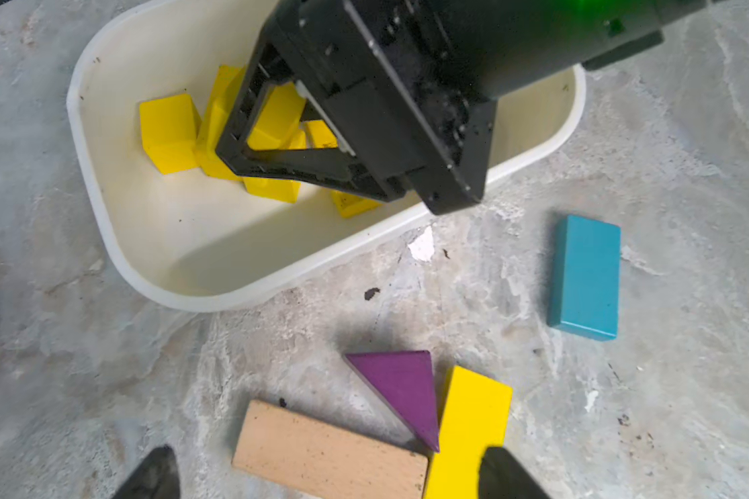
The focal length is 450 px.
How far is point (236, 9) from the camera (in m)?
0.26
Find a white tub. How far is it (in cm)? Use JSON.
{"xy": [208, 247], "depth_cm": 26.2}
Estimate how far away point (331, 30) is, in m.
0.10
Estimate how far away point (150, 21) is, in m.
0.24
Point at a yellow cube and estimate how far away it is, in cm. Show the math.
Location: (168, 116)
Endpoints: (141, 140), (198, 128)
Size in the image = sqrt((198 - 141)^2 + (140 - 128)^2) = 58 px
Actual size ≈ 3.2 cm
Distance = focal length * actual size / size in the image = 450 * 3.2 / 58 = 24.8 cm
